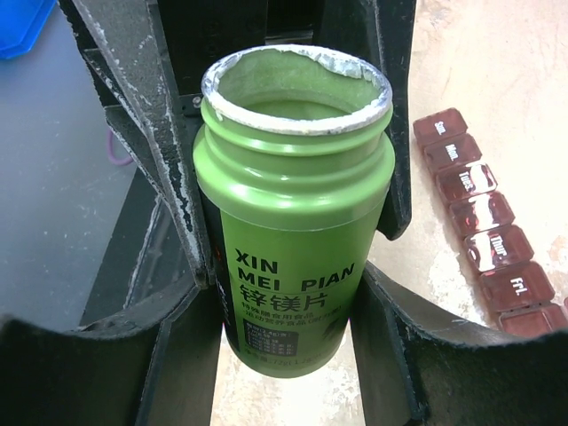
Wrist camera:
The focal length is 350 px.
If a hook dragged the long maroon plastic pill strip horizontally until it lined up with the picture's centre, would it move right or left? left
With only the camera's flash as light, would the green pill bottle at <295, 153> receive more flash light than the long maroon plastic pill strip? yes
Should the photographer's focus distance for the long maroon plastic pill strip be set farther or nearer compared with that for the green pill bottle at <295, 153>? farther
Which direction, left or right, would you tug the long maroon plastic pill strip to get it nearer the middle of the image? left
